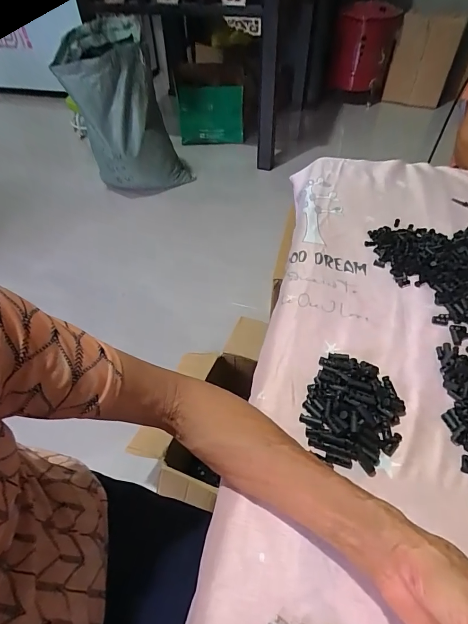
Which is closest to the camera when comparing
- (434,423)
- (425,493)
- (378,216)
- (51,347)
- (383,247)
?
(51,347)

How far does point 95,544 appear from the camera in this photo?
1.291 feet

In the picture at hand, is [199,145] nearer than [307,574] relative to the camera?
No

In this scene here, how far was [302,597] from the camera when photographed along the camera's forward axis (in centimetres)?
28.4

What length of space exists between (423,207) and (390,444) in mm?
468

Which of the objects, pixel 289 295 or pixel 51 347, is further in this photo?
pixel 289 295

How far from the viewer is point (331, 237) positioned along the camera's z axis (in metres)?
0.584

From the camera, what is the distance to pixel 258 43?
1.492 metres

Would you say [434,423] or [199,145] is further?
[199,145]

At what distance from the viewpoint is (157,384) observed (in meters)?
0.359

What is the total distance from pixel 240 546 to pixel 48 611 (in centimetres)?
18.3

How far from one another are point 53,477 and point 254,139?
2082 millimetres

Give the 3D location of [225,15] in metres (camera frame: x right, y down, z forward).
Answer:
(-0.031, -1.101, 1.318)

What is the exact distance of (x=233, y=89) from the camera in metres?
1.762

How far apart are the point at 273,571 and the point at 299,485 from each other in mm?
77

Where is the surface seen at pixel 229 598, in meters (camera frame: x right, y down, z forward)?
(-0.004, 0.233, 0.289)

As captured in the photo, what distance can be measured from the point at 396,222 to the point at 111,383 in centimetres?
53.7

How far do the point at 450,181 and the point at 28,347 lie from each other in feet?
2.605

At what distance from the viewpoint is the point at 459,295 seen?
488mm

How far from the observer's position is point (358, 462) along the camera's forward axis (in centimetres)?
35.1

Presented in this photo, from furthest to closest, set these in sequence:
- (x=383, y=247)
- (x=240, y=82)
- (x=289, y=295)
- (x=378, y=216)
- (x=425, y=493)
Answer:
(x=240, y=82) > (x=378, y=216) > (x=383, y=247) > (x=289, y=295) > (x=425, y=493)

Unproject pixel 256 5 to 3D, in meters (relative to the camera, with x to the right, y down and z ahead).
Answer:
(0.081, -1.085, 1.259)

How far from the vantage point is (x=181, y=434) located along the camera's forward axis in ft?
1.178
